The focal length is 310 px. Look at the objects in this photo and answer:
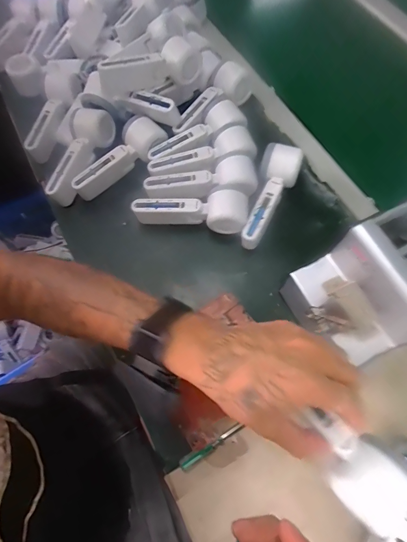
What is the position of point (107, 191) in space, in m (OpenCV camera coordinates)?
(-0.154, -0.128, 0.494)

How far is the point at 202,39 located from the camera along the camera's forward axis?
533mm

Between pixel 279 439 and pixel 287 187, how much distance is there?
34.4cm

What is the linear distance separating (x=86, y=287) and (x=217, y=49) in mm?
504

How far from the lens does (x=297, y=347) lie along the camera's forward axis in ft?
0.79

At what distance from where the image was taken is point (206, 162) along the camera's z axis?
465mm

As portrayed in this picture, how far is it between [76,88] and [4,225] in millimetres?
528

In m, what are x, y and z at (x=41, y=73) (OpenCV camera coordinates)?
(-0.258, -0.314, 0.492)

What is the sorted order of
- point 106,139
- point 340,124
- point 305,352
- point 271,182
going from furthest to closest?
1. point 340,124
2. point 106,139
3. point 271,182
4. point 305,352

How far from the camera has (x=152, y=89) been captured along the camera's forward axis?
482 millimetres

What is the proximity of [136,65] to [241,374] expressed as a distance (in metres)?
0.43

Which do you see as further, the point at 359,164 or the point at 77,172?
the point at 359,164

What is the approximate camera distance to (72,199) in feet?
1.58

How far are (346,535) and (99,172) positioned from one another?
551 mm

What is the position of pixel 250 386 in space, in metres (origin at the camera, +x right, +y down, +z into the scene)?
(0.035, 0.087, 0.233)

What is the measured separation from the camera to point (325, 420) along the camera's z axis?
26.7 centimetres

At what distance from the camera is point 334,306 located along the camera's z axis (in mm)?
334

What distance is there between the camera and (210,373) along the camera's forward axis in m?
0.25

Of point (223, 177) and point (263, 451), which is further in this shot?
point (223, 177)

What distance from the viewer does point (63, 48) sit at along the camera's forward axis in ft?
1.64

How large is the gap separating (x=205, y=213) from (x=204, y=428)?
10.79 inches

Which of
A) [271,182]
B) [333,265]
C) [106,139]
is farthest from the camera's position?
[106,139]

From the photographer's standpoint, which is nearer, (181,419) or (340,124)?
(181,419)
